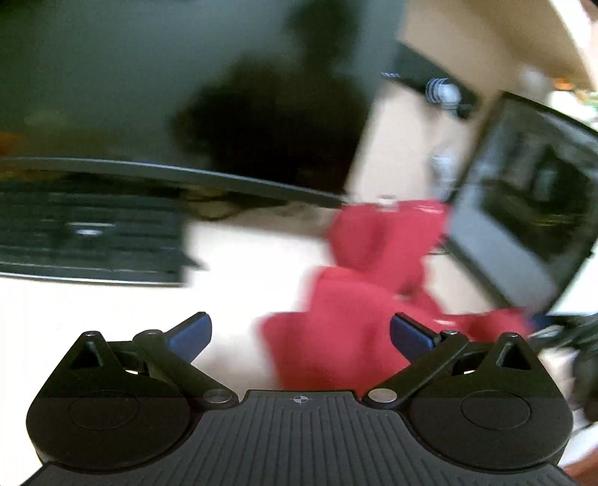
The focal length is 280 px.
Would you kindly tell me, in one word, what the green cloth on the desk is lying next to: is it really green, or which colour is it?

Red

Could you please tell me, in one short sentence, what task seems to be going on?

The gripper seems to be approaching a red cloth on a desk, perhaps to pick it up.

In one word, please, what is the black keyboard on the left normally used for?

Typing

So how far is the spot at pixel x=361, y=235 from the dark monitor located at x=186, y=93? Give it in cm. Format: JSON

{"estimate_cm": 26.6}

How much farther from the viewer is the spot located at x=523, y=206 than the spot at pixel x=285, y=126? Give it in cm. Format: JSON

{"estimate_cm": 10.7}

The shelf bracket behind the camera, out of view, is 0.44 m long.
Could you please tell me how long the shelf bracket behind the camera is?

0.44 m long

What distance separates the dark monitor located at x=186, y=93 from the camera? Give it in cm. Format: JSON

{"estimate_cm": 24.6}

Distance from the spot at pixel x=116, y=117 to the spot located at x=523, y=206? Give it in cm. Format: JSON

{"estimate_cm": 64.9}

